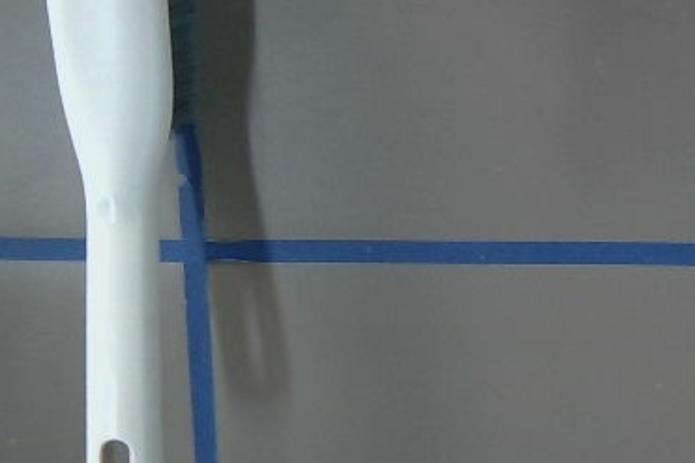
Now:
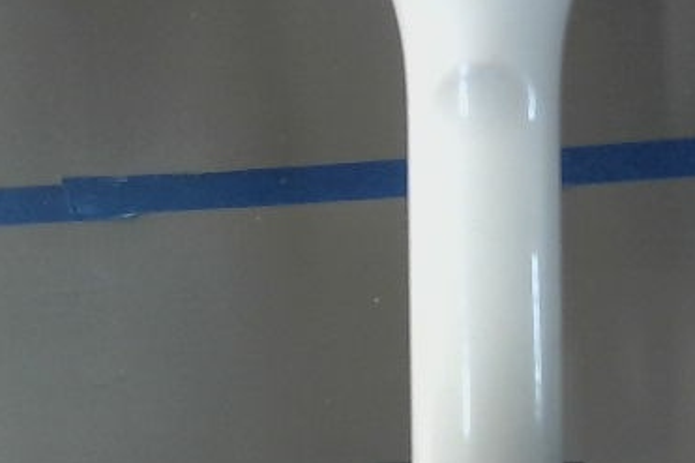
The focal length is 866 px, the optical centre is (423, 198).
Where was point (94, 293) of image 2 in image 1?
out of view
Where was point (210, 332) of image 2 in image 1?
[28, 336]
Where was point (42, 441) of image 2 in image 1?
out of view
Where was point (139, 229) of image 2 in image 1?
out of view
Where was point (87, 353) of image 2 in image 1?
out of view
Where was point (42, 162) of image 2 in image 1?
out of view
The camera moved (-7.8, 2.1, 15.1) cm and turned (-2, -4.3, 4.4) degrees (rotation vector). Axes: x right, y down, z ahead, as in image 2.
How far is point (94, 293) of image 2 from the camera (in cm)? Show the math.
Match in image 1: out of view, so can't triangulate
Depth ≈ 22.5 cm
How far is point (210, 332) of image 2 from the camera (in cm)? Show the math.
Match in image 1: (28, 336)
Lens distortion: small
Without the rotation = (28, 336) rotated by (2, 4.3, -4.4) degrees = (116, 328)
Disparity in x = 116 - 210 = -94 px
Pixels from centre = 116 - 423 = -307 px
Depth = (focal length * move right - pixels from centre * move ahead) / disparity = (866 * (-7.8) - (-307) * 15.1) / (-94) = (-6754.8 - (-4635.7)) / (-94) = -2119.1 / (-94) = 22.5 cm
